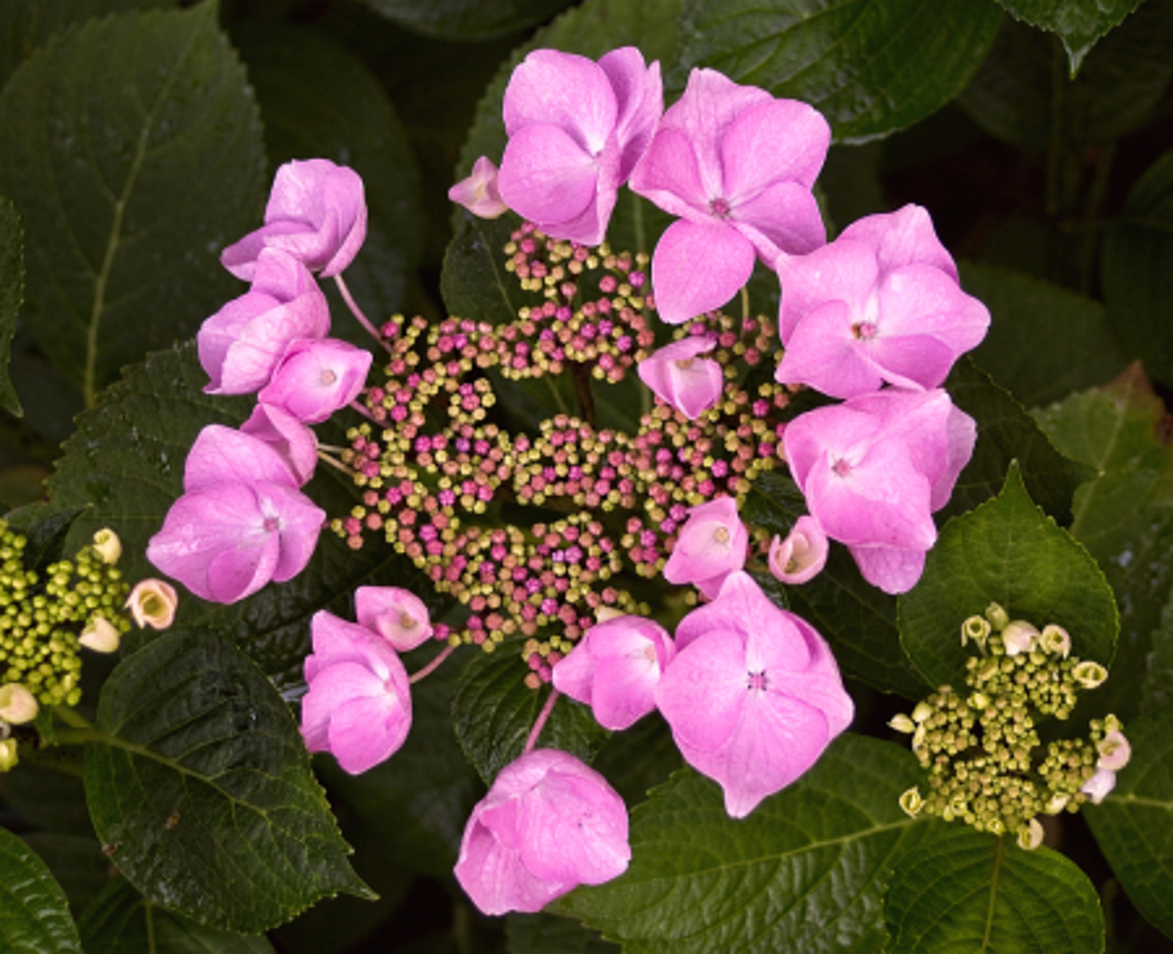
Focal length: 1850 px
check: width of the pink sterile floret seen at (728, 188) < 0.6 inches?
nope
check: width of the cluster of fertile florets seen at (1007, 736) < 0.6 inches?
nope
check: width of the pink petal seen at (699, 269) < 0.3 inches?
nope
